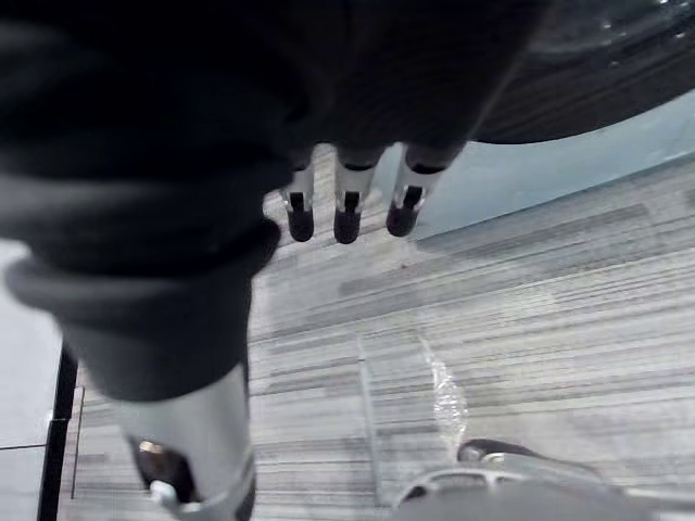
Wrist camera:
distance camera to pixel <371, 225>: 71 centimeters
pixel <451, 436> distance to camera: 55 centimeters
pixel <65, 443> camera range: 94 centimeters
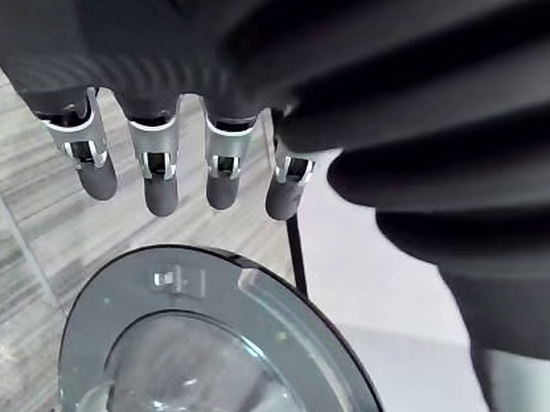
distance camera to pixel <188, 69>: 9 centimeters
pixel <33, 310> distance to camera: 65 centimeters
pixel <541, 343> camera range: 11 centimeters
